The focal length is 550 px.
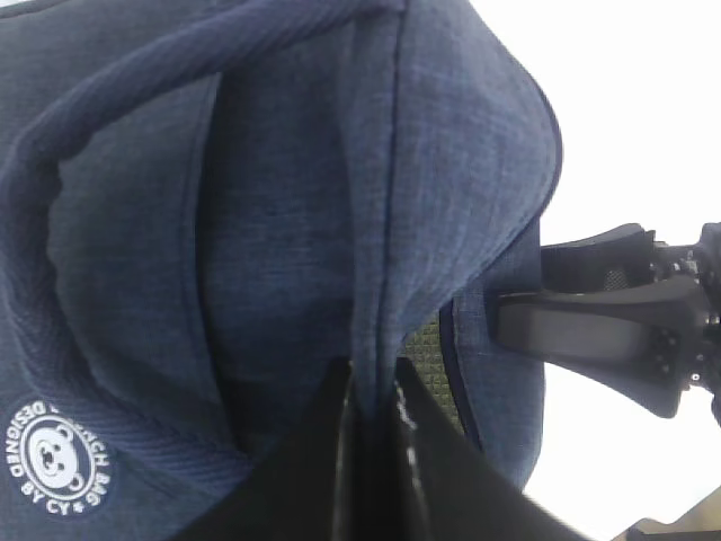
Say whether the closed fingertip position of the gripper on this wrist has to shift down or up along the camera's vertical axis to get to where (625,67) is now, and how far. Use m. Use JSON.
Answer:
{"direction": "up", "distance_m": 0.234}

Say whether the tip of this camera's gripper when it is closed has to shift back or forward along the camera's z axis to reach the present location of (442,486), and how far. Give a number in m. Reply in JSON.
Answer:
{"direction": "back", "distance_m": 0.049}

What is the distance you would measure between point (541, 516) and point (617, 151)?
0.600 metres

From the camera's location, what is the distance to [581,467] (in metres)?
0.523

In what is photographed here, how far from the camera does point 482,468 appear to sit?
0.250 ft

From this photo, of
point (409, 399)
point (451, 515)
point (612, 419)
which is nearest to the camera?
point (451, 515)

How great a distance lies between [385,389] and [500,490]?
3.2 centimetres

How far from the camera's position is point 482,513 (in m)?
0.065

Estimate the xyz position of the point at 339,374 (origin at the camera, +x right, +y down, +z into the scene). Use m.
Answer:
(-0.004, 0.023, 0.106)

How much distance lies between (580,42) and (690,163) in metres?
0.234

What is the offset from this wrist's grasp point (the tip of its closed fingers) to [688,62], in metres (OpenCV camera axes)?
(0.401, -0.264, 0.565)

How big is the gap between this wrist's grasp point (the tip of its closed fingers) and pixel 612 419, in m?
0.517

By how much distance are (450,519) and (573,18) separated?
0.599m

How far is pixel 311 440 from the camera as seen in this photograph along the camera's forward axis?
0.275ft

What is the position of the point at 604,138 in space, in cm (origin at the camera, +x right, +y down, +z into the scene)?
(25.3, -11.8, 57.9)

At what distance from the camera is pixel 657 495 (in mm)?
591

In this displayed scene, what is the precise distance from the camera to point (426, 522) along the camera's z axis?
63 mm

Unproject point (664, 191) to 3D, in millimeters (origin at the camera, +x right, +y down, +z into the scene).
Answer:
(348, -70, 640)

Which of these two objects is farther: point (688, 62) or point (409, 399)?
point (688, 62)

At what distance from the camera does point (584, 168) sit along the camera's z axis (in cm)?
55.6

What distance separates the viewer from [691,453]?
2.077 ft

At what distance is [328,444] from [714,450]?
0.750 meters

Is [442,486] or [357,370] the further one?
[357,370]

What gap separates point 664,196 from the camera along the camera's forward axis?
0.640 meters

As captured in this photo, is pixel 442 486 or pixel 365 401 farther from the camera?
pixel 365 401

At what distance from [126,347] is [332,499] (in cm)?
8.8

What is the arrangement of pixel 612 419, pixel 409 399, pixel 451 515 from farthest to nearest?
pixel 612 419 → pixel 409 399 → pixel 451 515
